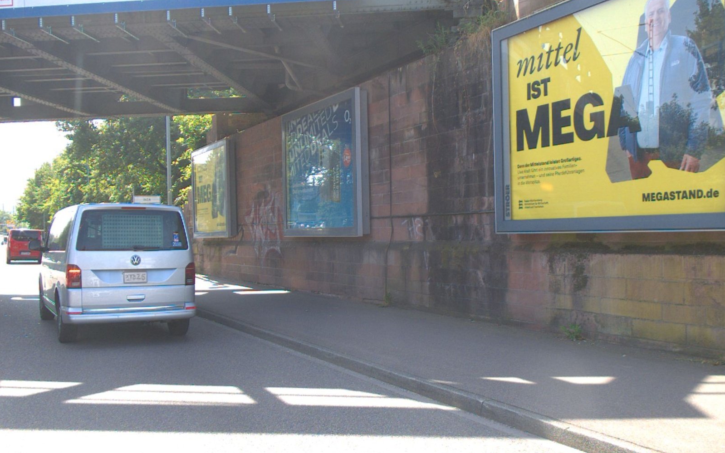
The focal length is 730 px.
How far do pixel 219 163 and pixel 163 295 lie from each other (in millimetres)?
12535

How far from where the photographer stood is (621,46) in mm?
8596

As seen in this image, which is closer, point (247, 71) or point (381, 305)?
point (381, 305)

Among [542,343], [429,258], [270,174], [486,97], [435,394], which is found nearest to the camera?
[435,394]

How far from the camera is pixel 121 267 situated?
981cm

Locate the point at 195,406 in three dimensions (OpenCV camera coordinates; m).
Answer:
(-1.53, 1.56, 6.71)

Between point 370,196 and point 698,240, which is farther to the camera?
point 370,196

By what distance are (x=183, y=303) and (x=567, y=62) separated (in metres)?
6.01

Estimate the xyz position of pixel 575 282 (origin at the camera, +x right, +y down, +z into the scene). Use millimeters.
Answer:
(2798, 705, 9540)

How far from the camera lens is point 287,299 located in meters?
15.9

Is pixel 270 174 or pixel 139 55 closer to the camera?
pixel 139 55

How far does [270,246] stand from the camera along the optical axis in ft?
61.7

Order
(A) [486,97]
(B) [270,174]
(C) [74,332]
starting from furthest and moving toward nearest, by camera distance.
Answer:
(B) [270,174] > (A) [486,97] > (C) [74,332]

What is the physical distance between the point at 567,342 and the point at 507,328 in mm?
1408

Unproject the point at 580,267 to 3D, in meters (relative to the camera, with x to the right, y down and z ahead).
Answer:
(2.82, 0.51, 9.45)

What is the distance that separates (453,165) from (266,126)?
8.28 meters

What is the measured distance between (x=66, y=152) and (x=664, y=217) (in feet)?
136

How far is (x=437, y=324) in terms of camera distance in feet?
36.7

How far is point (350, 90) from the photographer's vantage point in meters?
15.0

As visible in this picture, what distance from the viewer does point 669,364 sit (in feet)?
24.9

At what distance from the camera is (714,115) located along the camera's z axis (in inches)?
305

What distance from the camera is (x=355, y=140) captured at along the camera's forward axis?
1488 cm

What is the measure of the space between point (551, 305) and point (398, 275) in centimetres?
394
